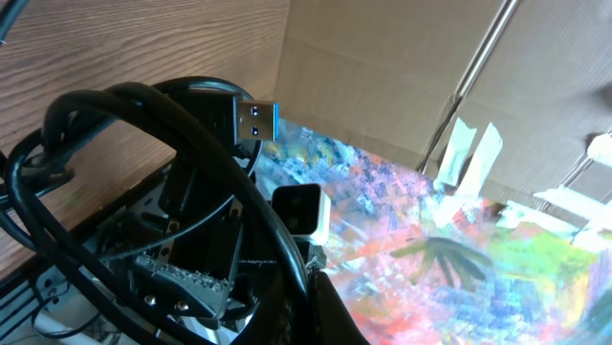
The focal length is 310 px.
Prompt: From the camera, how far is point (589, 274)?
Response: 826 mm.

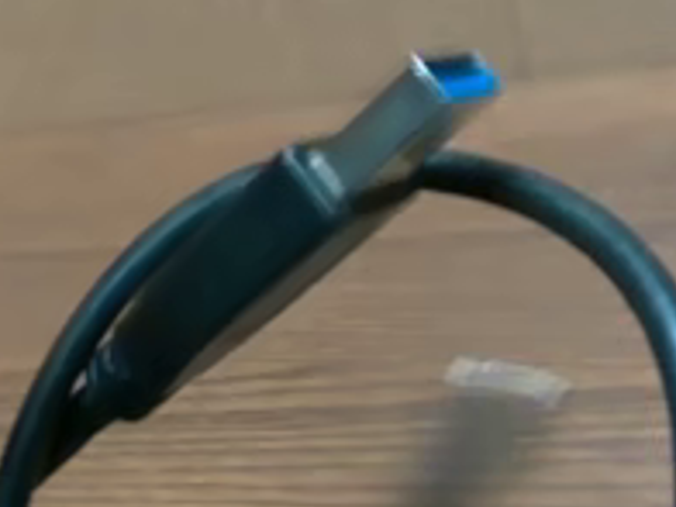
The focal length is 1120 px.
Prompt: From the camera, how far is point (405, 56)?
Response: 652 mm.

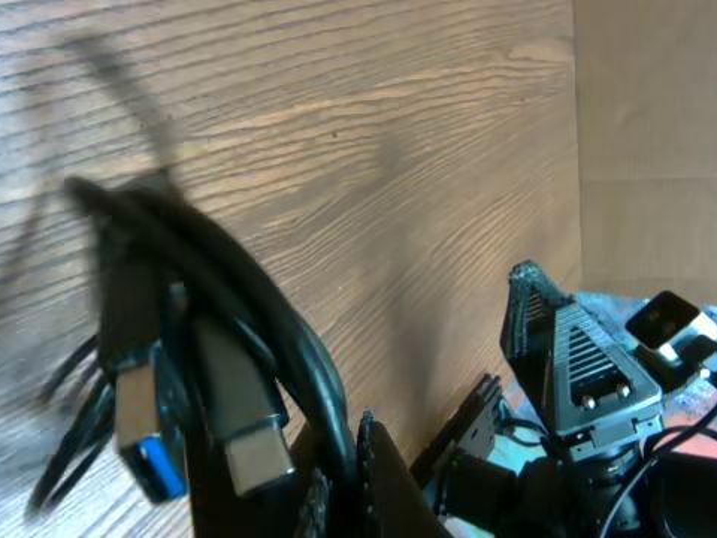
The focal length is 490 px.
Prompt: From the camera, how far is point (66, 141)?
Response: 228 mm.

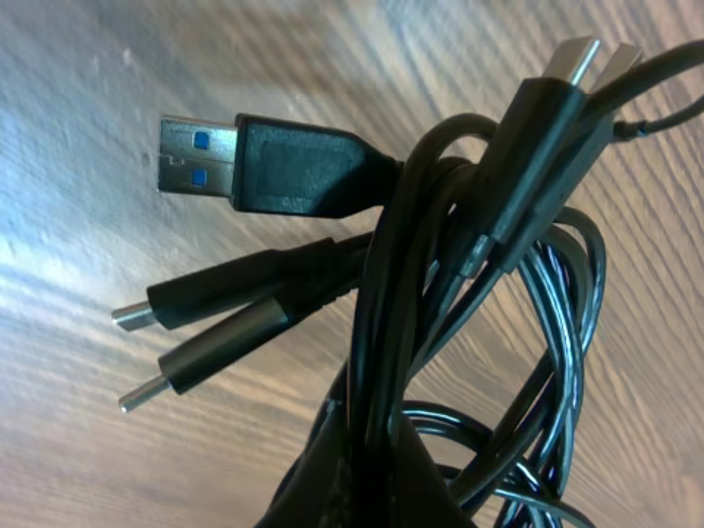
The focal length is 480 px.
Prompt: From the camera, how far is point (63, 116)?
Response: 174 mm.

